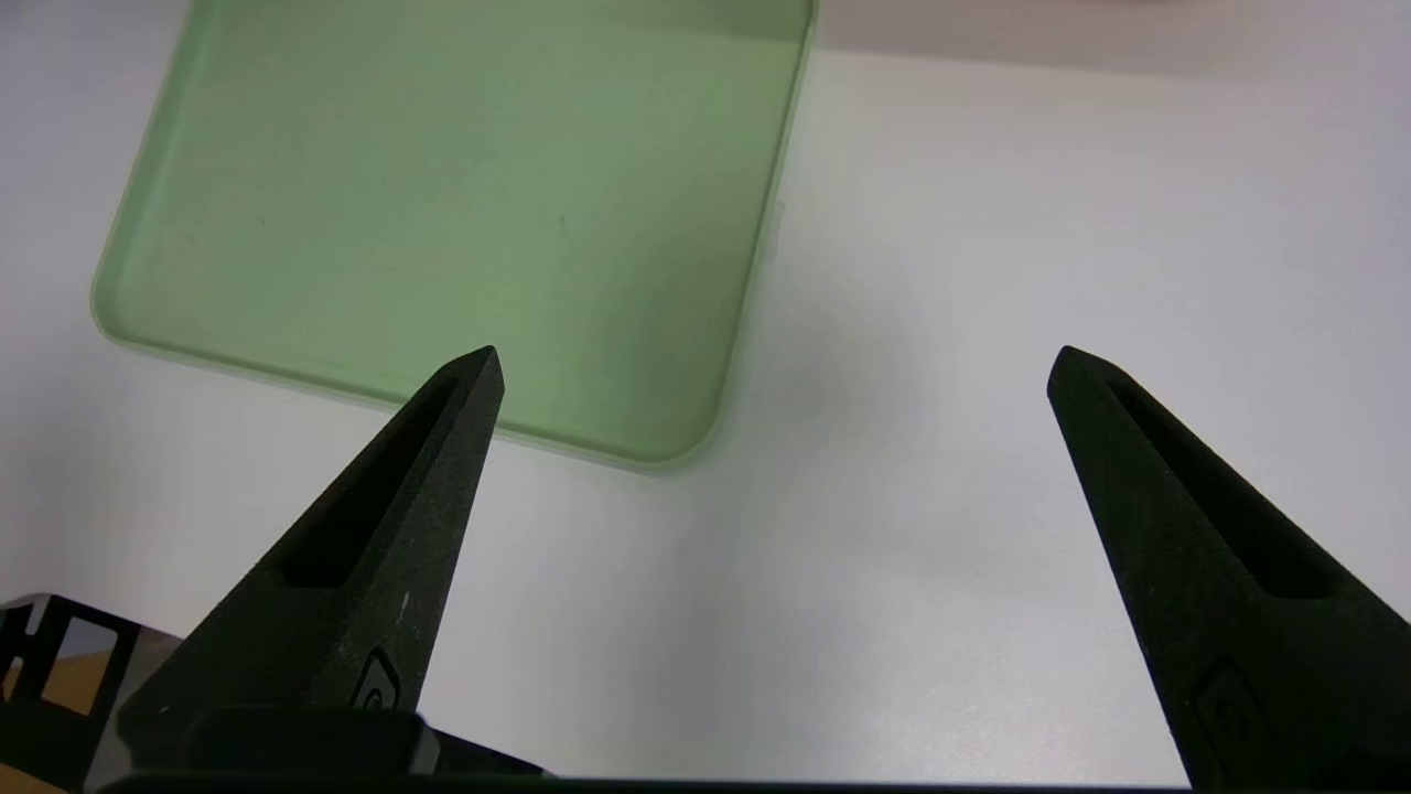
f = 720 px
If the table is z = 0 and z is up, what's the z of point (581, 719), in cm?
0.0 cm.

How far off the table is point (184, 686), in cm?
27.3 cm.

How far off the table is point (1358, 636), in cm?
24.6 cm.

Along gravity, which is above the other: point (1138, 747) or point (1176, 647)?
Point (1176, 647).

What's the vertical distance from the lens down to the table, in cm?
32.8 cm.

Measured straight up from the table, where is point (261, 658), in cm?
26.9 cm.

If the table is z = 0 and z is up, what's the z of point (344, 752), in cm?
27.6 cm.

